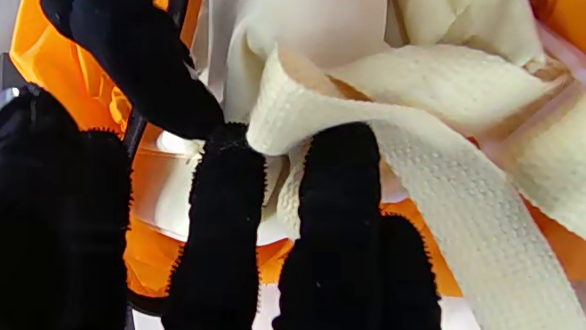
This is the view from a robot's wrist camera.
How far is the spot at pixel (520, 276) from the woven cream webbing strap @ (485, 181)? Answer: 2.4cm.
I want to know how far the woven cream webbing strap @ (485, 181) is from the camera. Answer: 11.8cm.
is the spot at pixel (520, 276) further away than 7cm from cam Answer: Yes.
